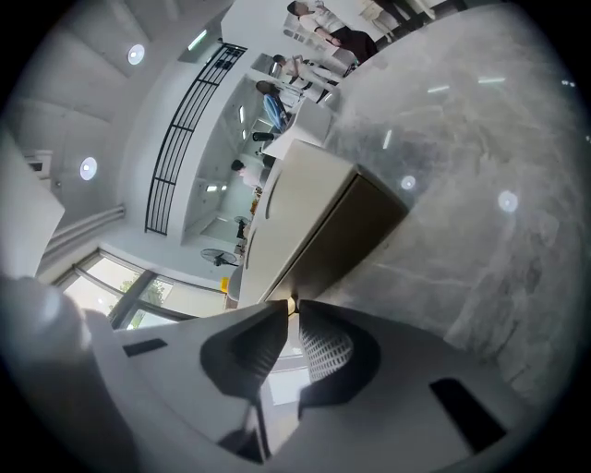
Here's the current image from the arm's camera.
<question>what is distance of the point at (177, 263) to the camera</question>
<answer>Its depth is about 8.8 feet.</answer>
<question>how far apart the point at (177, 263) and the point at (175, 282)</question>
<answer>approx 1.4 feet</answer>
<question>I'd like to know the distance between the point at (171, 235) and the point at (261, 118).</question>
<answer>approx 21.8 feet</answer>
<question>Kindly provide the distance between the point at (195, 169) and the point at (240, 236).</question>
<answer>They're about 10.4 feet apart.</answer>
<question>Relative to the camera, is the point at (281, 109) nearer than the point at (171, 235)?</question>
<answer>yes</answer>
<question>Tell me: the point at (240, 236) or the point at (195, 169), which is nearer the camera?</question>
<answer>The point at (195, 169), by the look of it.</answer>
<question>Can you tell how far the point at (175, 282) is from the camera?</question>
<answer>The point at (175, 282) sits about 8.3 feet away.</answer>
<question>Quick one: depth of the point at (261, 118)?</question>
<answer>Somewhere near 19.0 feet.</answer>
